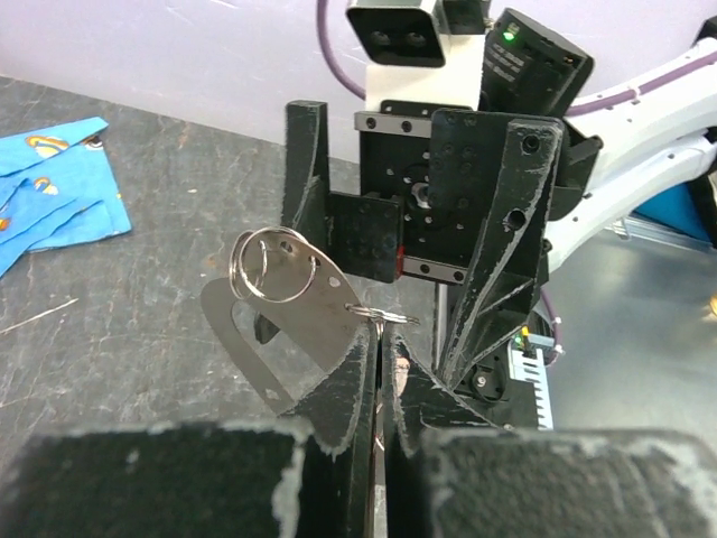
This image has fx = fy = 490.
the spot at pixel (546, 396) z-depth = 51.7 cm
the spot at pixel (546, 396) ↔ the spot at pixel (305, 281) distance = 45.2 cm
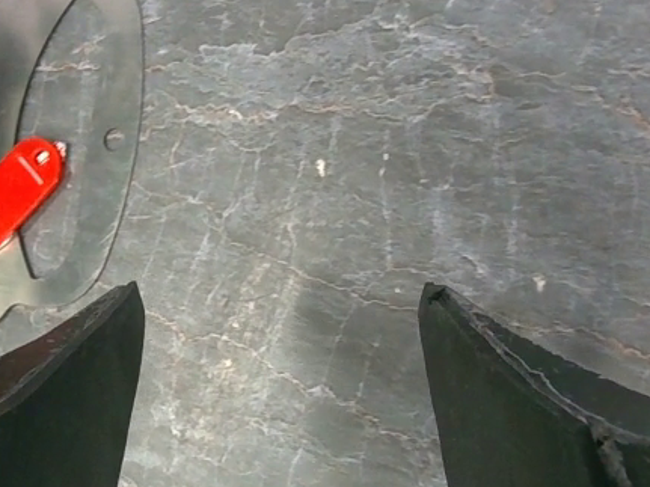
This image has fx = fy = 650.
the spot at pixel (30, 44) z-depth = 23.6 cm
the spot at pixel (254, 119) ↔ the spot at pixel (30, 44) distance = 9.7 cm
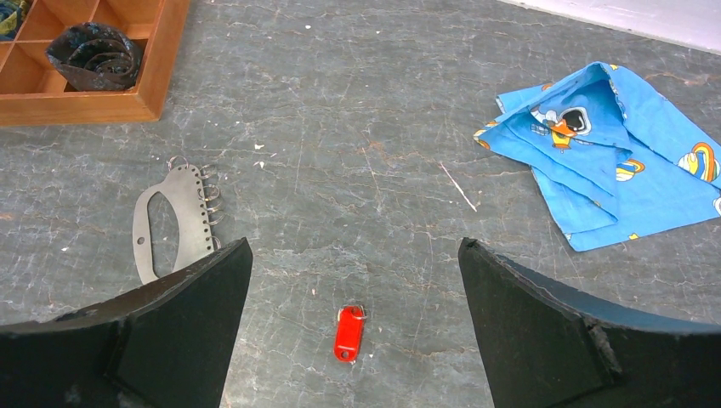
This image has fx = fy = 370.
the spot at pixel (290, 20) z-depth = 51.6 cm
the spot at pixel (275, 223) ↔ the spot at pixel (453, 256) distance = 18.7 cm
